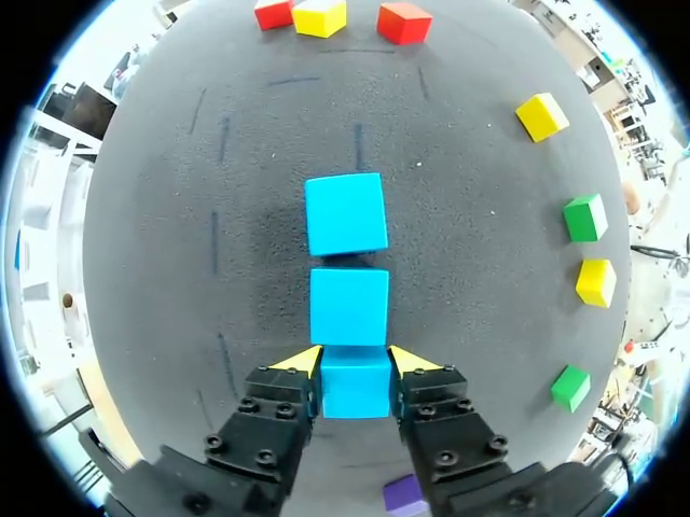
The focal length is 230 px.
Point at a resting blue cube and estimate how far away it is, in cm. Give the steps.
Position in the image: (346, 209)
Endpoints: (308, 217), (384, 210)
Span in pixels = sqrt((384 - 308)**2 + (217 - 210)**2) = 76 px
Physical span ~ 2.9 cm
Depth = focal length * physical span / span in pixels = 230 * 2.9 / 76 = 8.8 cm
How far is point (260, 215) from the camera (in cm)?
11.0
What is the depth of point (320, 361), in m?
0.096
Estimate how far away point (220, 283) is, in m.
0.110
